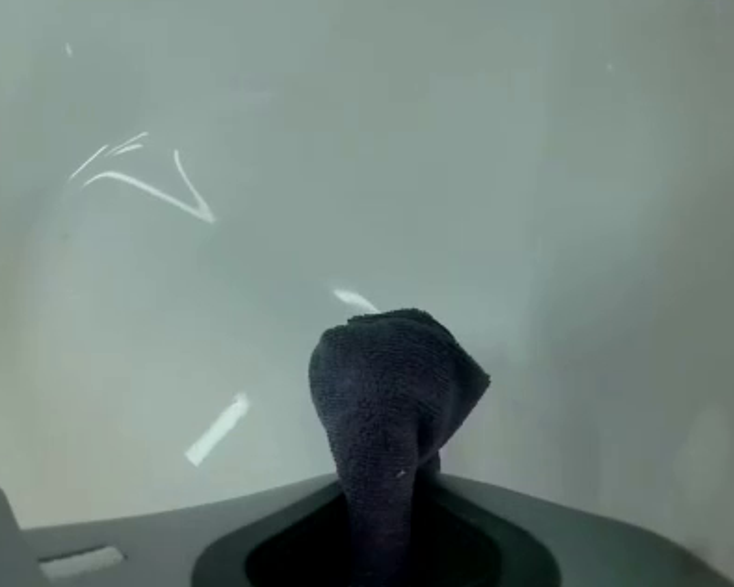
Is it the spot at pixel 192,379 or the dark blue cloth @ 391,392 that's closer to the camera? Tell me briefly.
The dark blue cloth @ 391,392.
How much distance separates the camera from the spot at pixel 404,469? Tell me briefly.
Estimated at 7.8cm.
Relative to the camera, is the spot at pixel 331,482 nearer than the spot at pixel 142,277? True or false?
True.
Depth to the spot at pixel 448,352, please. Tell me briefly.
Around 9.0cm.
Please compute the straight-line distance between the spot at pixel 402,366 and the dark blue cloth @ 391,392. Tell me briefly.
Just about 0.9cm.
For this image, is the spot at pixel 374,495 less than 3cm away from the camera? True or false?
False.
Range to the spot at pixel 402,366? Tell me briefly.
8.6cm from the camera.
